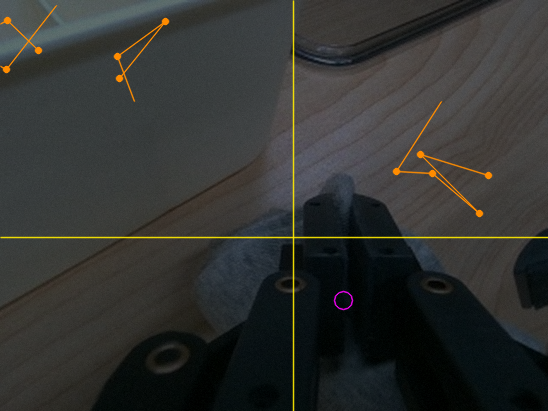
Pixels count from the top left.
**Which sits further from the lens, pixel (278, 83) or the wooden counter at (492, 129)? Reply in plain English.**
It's the wooden counter at (492, 129).

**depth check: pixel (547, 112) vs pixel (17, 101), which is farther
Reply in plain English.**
Pixel (547, 112) is farther.

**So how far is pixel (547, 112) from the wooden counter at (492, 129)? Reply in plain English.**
About 1.6 in, straight-line.

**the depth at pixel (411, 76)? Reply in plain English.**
Pixel (411, 76) sits about 7.1 in away.

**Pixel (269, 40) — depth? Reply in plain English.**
Close to 3.6 in.

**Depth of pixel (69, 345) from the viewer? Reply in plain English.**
It's roughly 4.3 in from the lens.

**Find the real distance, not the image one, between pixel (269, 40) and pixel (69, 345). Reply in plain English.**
Just about 3.9 in.

